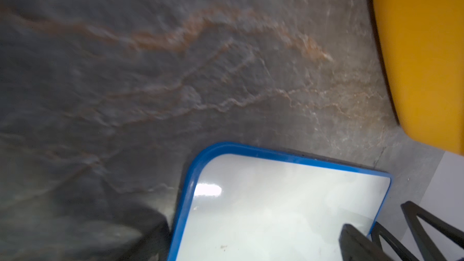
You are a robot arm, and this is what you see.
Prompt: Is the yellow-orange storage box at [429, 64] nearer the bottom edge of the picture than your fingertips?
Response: no

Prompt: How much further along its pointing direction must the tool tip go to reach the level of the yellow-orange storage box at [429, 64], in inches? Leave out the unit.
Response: 2.7

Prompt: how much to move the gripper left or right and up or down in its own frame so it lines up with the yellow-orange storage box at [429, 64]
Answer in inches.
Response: right by 5.0 / up by 3.0

